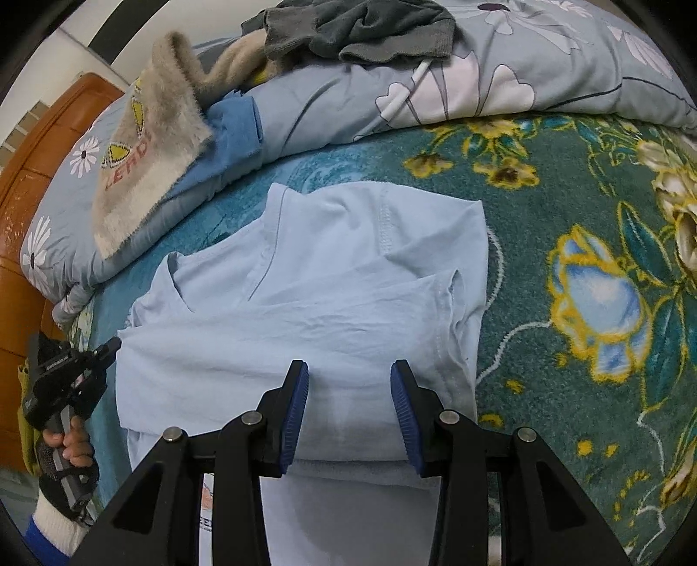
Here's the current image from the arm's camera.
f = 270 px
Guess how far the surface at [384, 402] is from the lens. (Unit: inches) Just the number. 4.6
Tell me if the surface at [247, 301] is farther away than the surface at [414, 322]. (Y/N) Y
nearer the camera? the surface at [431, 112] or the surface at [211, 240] surface at [431, 112]
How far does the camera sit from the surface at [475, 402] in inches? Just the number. 4.1
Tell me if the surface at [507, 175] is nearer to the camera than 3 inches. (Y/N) N
